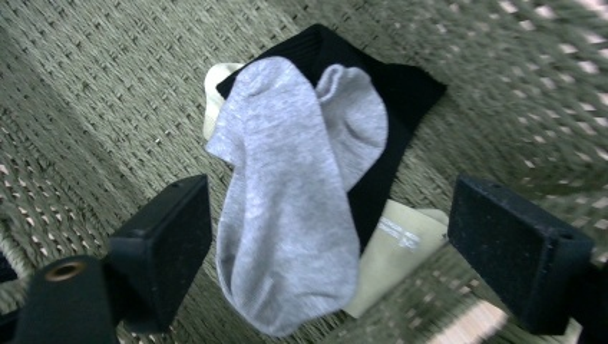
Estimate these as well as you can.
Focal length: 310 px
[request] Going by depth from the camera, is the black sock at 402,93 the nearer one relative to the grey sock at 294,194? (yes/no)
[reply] no
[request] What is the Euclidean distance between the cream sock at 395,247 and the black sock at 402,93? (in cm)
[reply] around 9.6 cm
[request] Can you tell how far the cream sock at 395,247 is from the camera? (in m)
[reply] around 0.191 m
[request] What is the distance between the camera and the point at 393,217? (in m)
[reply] around 0.195 m
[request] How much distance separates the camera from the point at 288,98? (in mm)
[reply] around 151 mm
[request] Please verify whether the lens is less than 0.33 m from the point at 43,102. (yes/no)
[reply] yes
